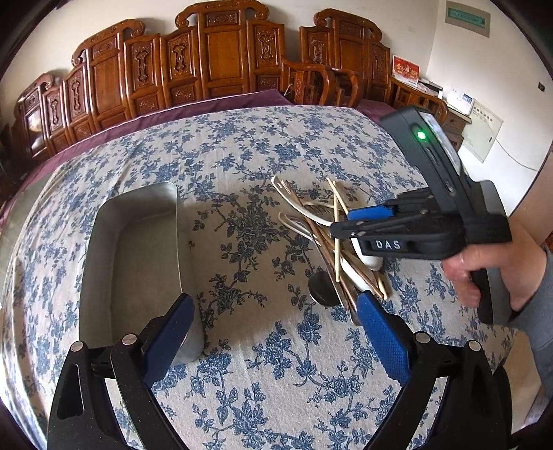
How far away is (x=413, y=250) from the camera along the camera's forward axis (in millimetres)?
126

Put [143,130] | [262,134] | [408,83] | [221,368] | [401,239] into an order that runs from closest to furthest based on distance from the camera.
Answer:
[401,239] → [221,368] → [262,134] → [143,130] → [408,83]

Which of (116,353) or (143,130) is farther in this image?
(143,130)

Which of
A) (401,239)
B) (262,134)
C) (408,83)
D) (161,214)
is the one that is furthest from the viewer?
(408,83)

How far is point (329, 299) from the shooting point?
209 mm

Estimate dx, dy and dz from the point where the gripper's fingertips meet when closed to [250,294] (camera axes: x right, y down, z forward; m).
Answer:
(-0.027, 0.026, 0.085)

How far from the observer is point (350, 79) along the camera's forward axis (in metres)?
0.635

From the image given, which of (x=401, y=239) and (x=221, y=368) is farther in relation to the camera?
(x=221, y=368)

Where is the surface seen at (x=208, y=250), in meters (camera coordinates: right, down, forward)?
(-0.081, 0.018, 0.245)

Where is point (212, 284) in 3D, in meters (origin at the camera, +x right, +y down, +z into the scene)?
(-0.069, 0.053, 0.219)

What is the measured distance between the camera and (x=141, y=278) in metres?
0.214

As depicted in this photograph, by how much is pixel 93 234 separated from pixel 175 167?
209 millimetres

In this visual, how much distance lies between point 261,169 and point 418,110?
0.919 ft

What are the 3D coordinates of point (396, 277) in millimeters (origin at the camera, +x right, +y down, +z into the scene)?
(150, 52, 231)

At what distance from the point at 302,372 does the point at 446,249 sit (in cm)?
15.9

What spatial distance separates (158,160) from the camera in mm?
367

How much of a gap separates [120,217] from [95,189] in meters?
0.184

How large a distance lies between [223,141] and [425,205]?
0.392 m

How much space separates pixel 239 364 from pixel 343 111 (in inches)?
28.20

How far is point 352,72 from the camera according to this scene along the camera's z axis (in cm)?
61.0

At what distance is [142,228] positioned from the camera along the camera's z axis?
0.835 ft

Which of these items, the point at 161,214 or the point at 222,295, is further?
the point at 161,214

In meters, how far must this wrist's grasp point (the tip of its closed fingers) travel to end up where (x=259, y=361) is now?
0.093

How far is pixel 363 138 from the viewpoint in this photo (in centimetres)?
46.4

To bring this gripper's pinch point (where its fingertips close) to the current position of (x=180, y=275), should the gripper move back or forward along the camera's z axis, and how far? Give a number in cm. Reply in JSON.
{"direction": "forward", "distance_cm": 3.0}

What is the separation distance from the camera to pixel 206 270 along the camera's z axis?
22.9 cm

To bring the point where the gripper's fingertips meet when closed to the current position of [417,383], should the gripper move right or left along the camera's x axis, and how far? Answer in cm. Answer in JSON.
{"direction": "right", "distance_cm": 4.5}
